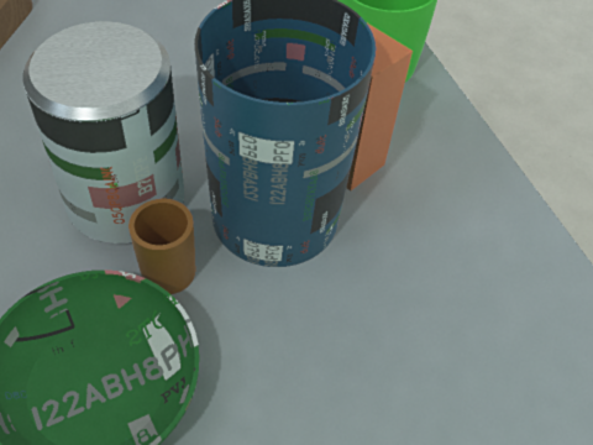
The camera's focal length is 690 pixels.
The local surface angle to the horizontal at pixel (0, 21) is 89 deg.
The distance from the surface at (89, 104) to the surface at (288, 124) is 9.7 cm.
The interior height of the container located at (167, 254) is 4.3 cm.
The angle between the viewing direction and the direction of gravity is 37 deg.
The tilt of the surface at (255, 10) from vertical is 1 deg.
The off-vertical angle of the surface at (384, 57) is 90 deg.
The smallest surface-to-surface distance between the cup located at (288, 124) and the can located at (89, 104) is 1.6 cm.
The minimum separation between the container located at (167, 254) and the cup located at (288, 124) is 1.9 cm.
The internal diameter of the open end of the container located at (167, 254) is 2.8 cm.
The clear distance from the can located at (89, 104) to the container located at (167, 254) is 0.8 cm.
